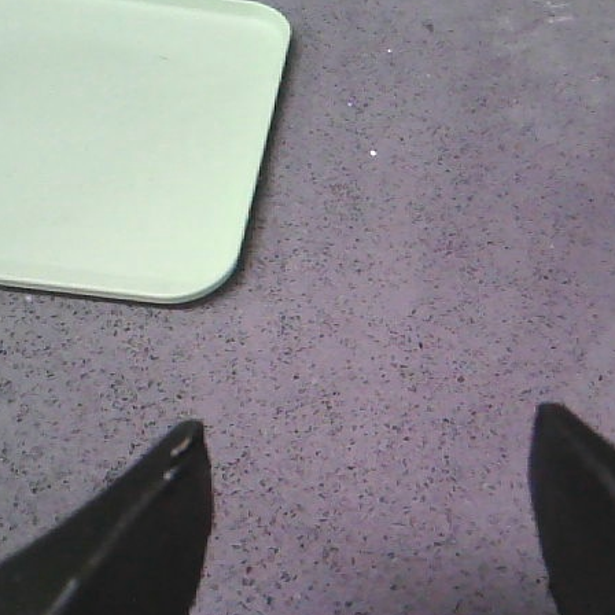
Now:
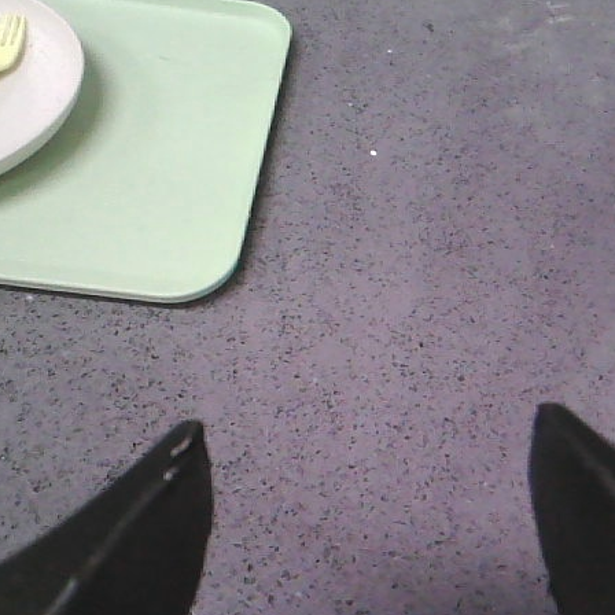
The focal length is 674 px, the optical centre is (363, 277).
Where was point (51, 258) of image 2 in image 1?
[50, 259]
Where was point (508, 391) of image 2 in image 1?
[508, 392]
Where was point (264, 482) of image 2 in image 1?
[263, 483]
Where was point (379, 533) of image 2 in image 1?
[378, 534]
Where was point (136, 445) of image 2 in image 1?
[135, 446]
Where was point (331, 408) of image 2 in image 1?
[330, 409]
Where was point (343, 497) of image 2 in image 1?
[343, 498]
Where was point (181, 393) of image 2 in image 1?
[180, 394]
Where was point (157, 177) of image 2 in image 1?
[156, 177]
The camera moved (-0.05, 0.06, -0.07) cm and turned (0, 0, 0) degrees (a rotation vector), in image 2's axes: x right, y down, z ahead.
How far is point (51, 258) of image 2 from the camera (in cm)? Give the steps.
Match in image 1: (50, 259)
Lens distortion: small
Without the rotation = (50, 259) rotated by (0, 0, 0) degrees = (50, 259)
Disparity in x = 50 - 51 = -1 px, too small to triangulate
Depth ≈ 36.1 cm
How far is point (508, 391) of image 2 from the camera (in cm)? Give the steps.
Match in image 1: (508, 392)
Lens distortion: small
Without the rotation = (508, 392) rotated by (0, 0, 0) degrees = (508, 392)
Disparity in y = 392 - 391 = 1 px, too small to triangulate
Depth ≈ 34.1 cm
